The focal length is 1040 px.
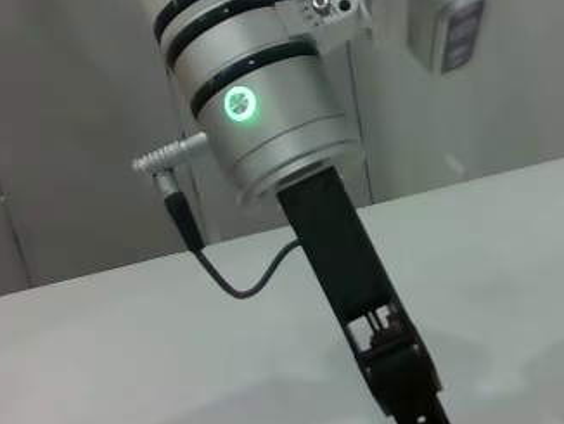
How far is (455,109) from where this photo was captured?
57.16 inches

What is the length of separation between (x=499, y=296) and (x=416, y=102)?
96.8 cm

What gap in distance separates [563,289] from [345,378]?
0.543 ft

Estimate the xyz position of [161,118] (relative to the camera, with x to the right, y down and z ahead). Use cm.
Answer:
(-24.4, -19.0, 218.8)

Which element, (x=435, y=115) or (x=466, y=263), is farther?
(x=435, y=115)

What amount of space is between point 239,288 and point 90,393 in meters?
0.143

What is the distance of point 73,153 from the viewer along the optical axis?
2215 mm

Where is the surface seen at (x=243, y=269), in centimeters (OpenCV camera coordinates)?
(-2.8, 4.2, 76.5)

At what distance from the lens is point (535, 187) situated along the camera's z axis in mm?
831

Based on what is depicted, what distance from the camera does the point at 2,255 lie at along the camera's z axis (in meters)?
2.310

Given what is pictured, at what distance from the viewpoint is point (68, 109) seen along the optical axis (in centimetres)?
217.2

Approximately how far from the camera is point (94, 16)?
2.093m

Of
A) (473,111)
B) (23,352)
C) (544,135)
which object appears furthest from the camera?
(473,111)

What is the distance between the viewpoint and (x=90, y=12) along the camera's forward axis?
2.088 metres

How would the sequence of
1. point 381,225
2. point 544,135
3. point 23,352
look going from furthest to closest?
point 544,135 → point 381,225 → point 23,352

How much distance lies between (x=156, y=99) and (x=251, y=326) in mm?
1534

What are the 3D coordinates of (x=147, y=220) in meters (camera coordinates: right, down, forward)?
(-0.285, 0.019, 2.281)

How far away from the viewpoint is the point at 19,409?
0.632m

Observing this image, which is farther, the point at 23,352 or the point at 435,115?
the point at 435,115

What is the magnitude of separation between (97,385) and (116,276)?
154mm

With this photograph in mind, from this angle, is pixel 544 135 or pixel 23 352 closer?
pixel 23 352

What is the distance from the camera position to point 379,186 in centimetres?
200.8

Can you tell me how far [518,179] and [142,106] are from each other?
1419mm
